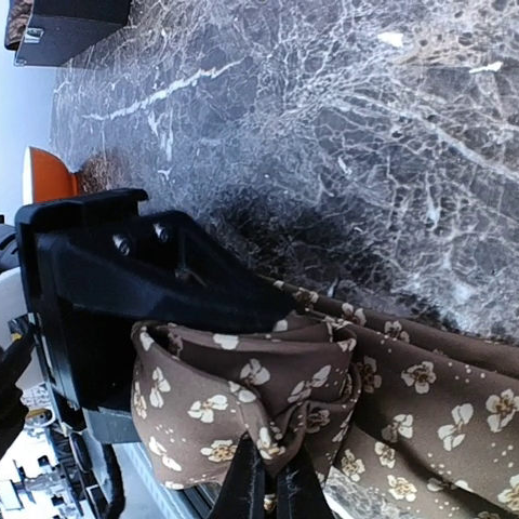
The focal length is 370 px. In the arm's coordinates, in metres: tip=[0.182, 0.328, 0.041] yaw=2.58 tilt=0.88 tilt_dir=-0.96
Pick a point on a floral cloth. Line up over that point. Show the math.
Floral cloth: at (225, 400)
Going straight down, the gripper lands at: (344, 406)
Offset right in the picture ≈ -0.002 m
Offset up in the picture ≈ 0.020 m
Picture right, in the arm's axes = (cos(yaw), sin(yaw)) = (cos(2.58), sin(2.58)) = (-0.846, 0.533)
Picture up, in the arm's axes = (-sin(yaw), cos(yaw)) = (-0.533, -0.846)
Move = offset right * picture right + offset up * picture up = -0.002 * (-0.846, 0.533) + 0.020 * (-0.533, -0.846) = (-0.009, -0.018) m
New position = tip + move = (0.182, 0.328) + (-0.009, -0.018) = (0.173, 0.310) m
Length of the move = sqrt((-0.009)^2 + (-0.018)^2) = 0.02012 m
Lined up to begin with (within 0.02 m)? 0.02012 >= 0.02, so no
